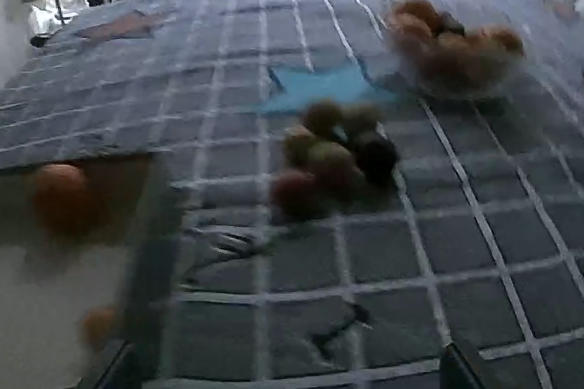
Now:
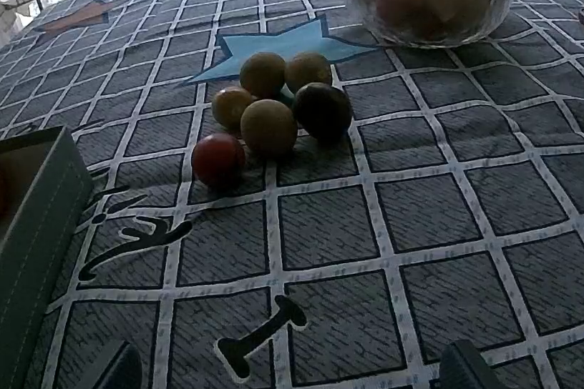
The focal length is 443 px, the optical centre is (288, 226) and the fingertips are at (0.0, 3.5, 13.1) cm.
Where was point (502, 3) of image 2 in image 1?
[519, 63]
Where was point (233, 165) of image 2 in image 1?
[308, 197]
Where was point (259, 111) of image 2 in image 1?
[327, 153]
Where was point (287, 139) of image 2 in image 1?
[348, 178]
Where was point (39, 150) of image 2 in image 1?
[131, 167]
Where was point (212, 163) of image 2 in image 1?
[293, 195]
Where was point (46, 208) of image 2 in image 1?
[151, 222]
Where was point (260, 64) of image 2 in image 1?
[322, 110]
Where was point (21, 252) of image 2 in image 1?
[137, 259]
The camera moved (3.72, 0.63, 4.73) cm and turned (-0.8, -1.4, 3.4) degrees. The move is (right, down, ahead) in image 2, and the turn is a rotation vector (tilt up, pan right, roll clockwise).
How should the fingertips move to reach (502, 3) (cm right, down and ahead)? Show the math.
Match in image 1: (519, 63)
Lens distortion: too large to triangulate
Estimated depth ≈ 22.9 cm
Right of the camera ≈ 13.4 cm
Down from the camera ≈ -13.9 cm
From the fingertips = (right, down, depth) − fingertips = (13.4, -13.9, 22.9) − (0.0, 3.5, 13.1) = (13.4, -17.4, 9.8) cm
Would the fingertips close on that exact spot? no
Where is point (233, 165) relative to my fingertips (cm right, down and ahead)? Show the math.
Match in image 1: (308, 197)
Lens distortion: small
Corrected for the turn = (308, 197) rotated by (0.8, 1.4, -3.4) degrees = (317, 189)
Shift in x = 317 − 233 = 84 px
Pixels from centre = 317 − 288 = 29 px
Depth = (focal length × move right − pixels from centre × move ahead) ÷ shift = (443 × 3.72 − 29 × 4.73) ÷ 84 = (1647.96 − 137.17) ÷ 84 = 1510.79 ÷ 84 = 18.0 cm
Right of the camera = (x − centre x) × depth ÷ focal length = (233 − 288) × 18.0 ÷ 443 = -2.2 cm
Down from the camera = (y − centre y) × depth ÷ focal length = (165 − 226) × 18.0 ÷ 443 = -2.5 cm
From the fingertips = (right, down, depth) − fingertips = (-2.2, -2.5, 18.0) − (0.0, 3.5, 13.1) = (-2.2, -6.0, 4.9) cm
Would the fingertips close on that exact spot? no
